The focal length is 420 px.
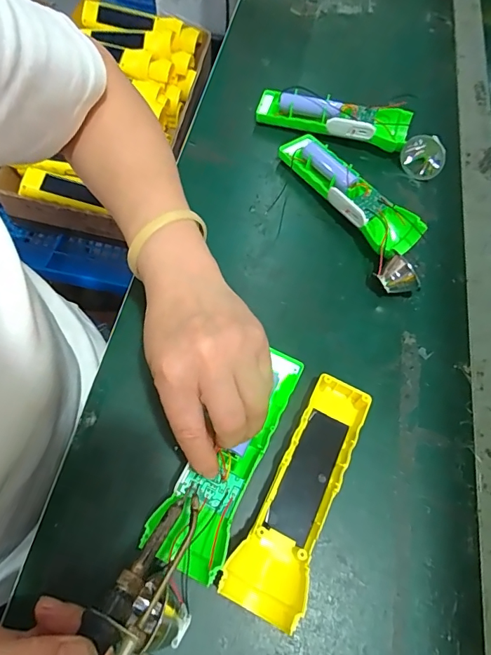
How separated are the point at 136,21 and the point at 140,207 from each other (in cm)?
59.6

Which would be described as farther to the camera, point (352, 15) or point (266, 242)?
point (352, 15)

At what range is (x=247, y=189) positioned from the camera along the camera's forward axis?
426 millimetres

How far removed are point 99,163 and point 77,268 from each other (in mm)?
310

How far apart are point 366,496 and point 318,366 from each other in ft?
0.337

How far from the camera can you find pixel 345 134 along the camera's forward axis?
44.9cm

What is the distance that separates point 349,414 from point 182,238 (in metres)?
0.184

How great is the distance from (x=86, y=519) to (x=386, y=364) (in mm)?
255

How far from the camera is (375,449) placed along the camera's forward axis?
12.59 inches

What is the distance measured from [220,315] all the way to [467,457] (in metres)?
0.226

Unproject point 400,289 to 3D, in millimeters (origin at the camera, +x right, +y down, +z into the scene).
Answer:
(136, -33, 371)

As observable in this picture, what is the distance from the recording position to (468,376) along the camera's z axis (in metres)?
0.353

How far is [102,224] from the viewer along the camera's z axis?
0.568 meters

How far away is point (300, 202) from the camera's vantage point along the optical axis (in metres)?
0.426

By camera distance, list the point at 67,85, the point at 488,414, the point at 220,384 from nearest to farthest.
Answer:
the point at 220,384, the point at 67,85, the point at 488,414

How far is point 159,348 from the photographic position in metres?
0.235

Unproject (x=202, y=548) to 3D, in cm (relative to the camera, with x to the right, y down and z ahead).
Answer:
(-2.9, 14.7, 27.9)

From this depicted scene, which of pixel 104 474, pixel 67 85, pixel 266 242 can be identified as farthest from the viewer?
pixel 266 242

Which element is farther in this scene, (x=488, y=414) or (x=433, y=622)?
(x=488, y=414)

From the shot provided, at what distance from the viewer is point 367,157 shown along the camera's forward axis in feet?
1.515

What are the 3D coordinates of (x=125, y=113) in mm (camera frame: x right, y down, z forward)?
(-89, -159, 313)

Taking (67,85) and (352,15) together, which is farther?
(352,15)

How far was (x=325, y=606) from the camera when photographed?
272mm
